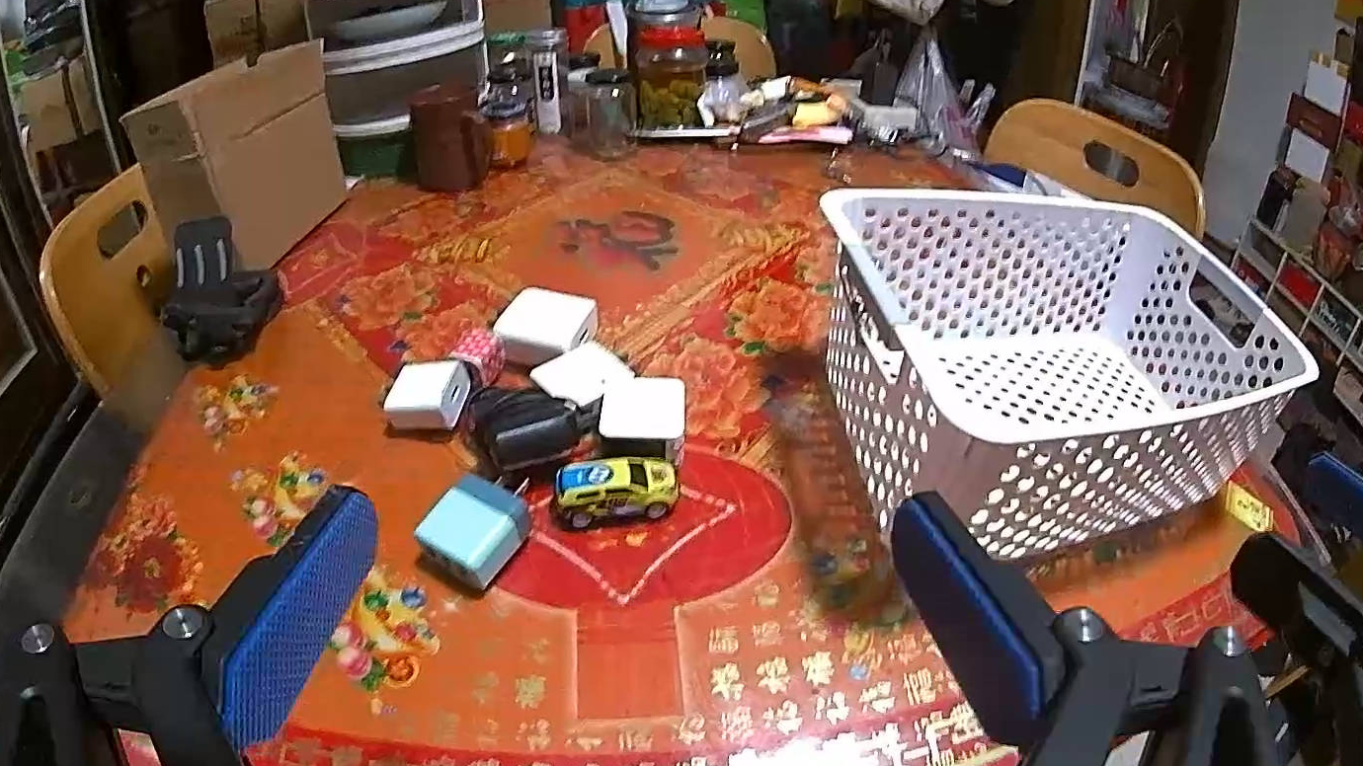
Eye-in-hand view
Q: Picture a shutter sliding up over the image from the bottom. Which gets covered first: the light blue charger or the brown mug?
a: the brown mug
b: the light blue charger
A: b
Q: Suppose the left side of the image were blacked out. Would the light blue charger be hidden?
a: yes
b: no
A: a
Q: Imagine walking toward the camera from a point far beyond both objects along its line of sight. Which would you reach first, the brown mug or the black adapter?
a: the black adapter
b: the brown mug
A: b
